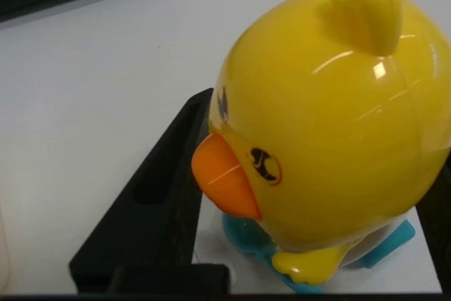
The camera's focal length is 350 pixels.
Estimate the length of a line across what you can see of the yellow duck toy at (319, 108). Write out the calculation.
Real span ≈ 5.0 cm
Opposite edges: (246, 31), (411, 206)
Span in pixels = √((411 - 246)² + (206 - 31)²) = 241 px
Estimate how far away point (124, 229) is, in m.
0.072
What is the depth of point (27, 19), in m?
0.247
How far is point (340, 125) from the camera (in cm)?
6.1
